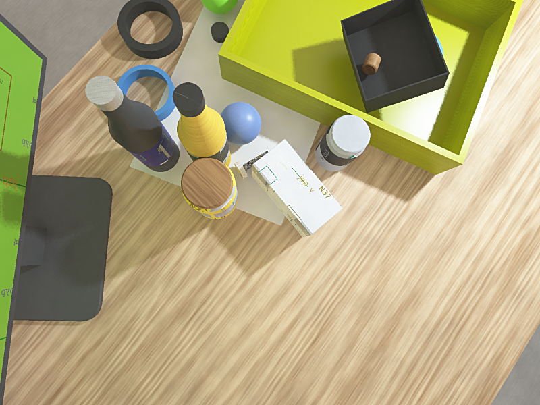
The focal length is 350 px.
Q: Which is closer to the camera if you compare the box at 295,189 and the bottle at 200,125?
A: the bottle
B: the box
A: A
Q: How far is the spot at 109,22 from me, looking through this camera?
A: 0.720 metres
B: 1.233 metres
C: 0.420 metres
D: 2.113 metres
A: B
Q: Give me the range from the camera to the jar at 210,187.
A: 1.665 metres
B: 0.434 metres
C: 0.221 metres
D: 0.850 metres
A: B
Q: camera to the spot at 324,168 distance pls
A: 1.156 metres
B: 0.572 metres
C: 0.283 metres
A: B
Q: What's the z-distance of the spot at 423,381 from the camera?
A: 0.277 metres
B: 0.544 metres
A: B
